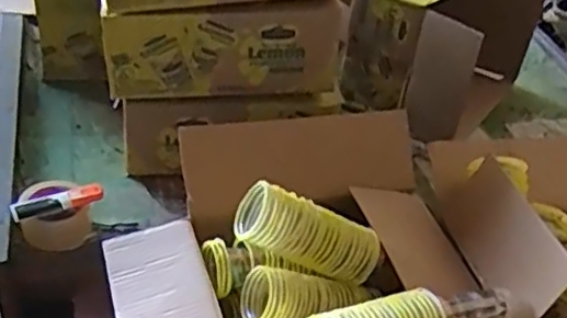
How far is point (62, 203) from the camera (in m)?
0.994
